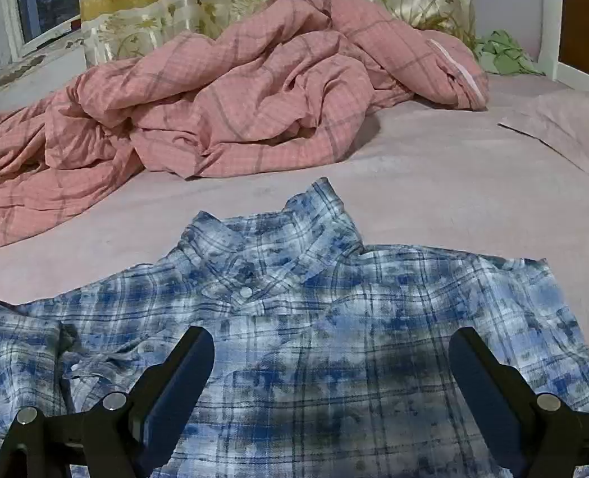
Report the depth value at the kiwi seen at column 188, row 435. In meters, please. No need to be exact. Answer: This photo doesn't show any kiwi.
Estimate the distance from the camera to point column 258, row 60. In meters, please. No need to be exact. Answer: Roughly 0.54 m.
